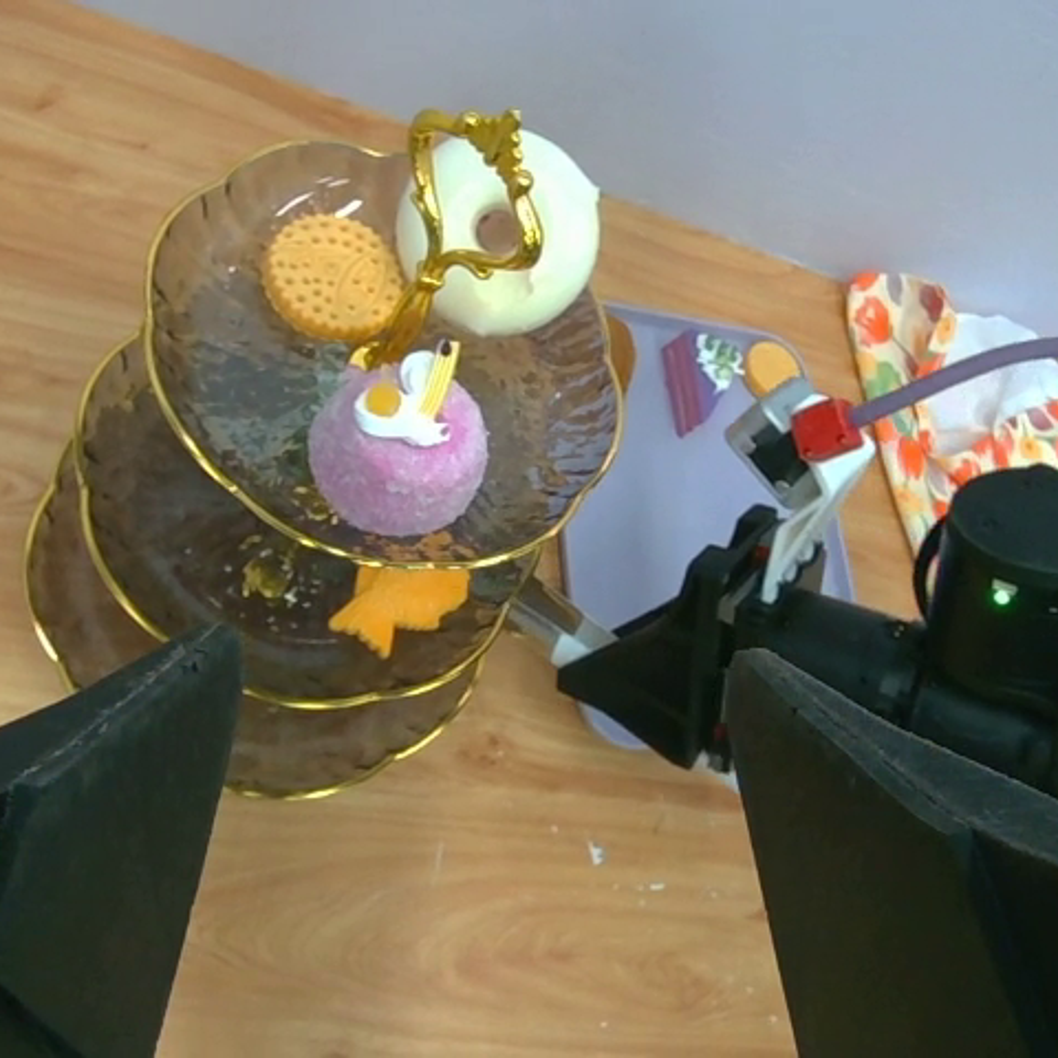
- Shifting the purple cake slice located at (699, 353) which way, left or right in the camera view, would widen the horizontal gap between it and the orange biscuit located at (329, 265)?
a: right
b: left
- a: right
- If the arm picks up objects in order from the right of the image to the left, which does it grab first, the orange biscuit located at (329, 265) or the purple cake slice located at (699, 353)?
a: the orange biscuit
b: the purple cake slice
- b: the purple cake slice
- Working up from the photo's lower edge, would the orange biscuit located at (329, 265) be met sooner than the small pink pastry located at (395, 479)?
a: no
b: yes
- a: no
